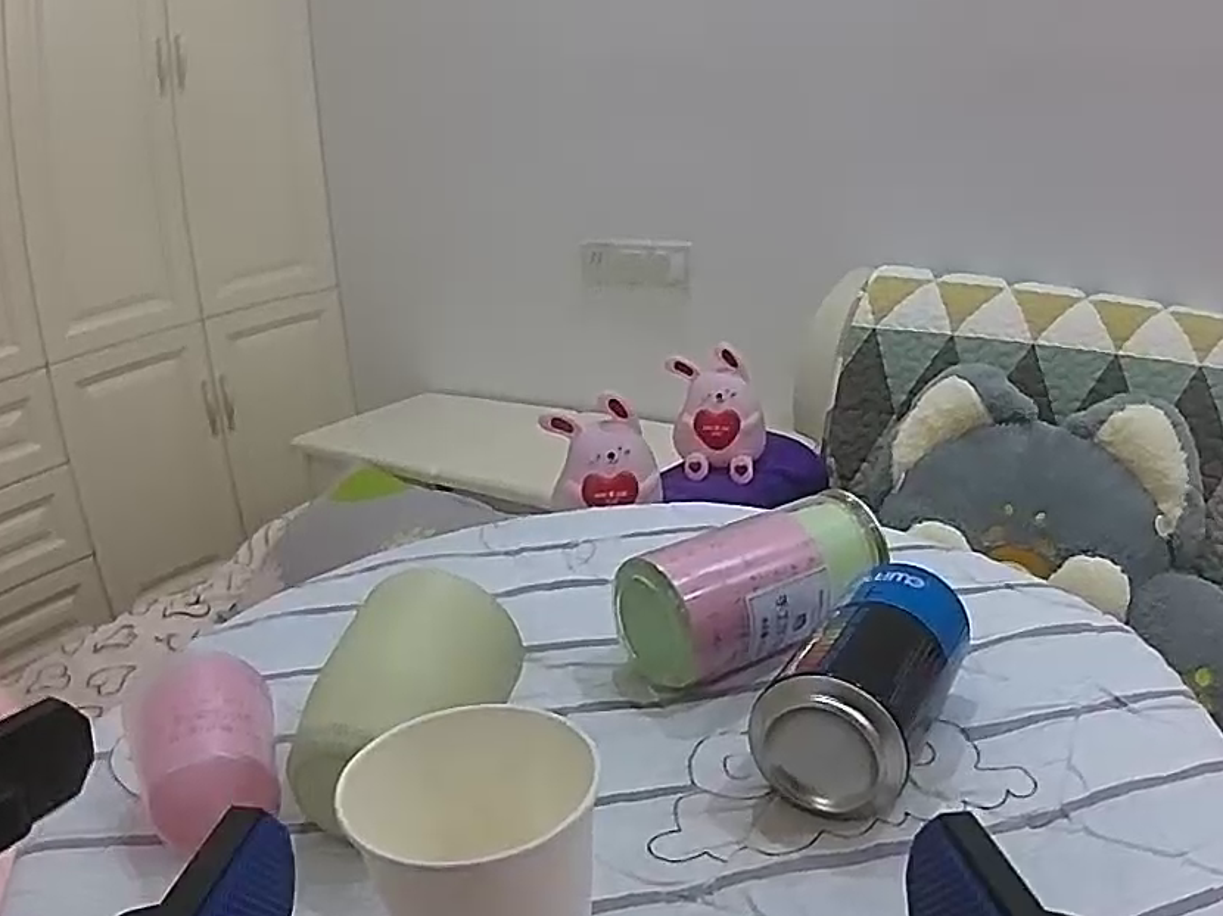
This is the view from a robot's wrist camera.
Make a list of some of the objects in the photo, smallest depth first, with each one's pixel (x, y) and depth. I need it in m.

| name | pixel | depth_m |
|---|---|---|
| black blue can | [836, 734] | 0.315 |
| pink cup | [199, 732] | 0.324 |
| light green cup | [423, 641] | 0.355 |
| pink green can | [699, 608] | 0.399 |
| pink pig figurine | [609, 458] | 0.907 |
| pink pig figurine | [719, 421] | 1.074 |

